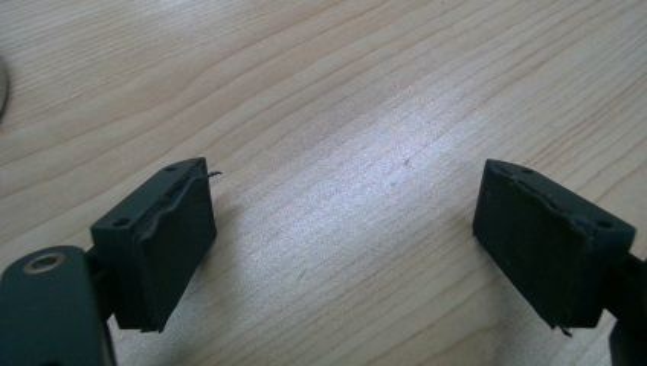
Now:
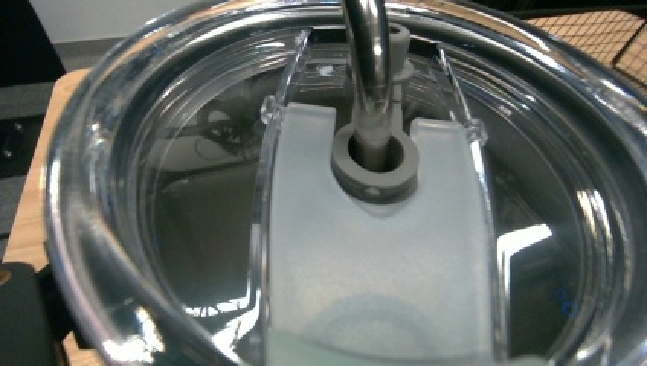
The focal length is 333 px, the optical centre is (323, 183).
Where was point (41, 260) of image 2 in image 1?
out of view
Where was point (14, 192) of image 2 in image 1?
out of view
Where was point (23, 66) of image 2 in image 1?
out of view
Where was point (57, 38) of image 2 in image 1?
out of view
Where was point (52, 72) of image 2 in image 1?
out of view
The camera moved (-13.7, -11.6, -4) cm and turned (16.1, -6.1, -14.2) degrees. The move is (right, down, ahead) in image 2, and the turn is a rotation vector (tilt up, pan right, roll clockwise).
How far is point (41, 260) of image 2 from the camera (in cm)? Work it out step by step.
Same point in image 1: out of view, so can't triangulate
Depth ≈ 20.4 cm
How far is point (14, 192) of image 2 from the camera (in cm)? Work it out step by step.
Same point in image 1: out of view, so can't triangulate
Depth ≈ 95.6 cm
